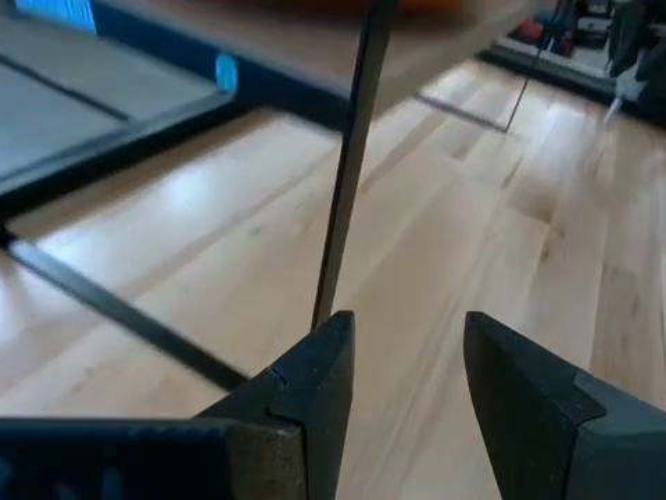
Q1. What is the depth value of pixel 194,238?
A1. 27.6 cm.

Q2. Pixel 358,375 and pixel 466,43: which one is nearer to the camera?
A2. Pixel 466,43.

Q3. Depth reading at pixel 550,140?
A3. Somewhere near 47.5 cm.

Q4. Pixel 329,172 nearer to the lens than pixel 340,296?
A4. no

Q5. How far is pixel 648,306 from me, looking through this camera?
A5. Depth: 28.3 cm.

Q6. Calculate the distance from pixel 340,296 to pixel 466,43.
A6. ~14.5 cm

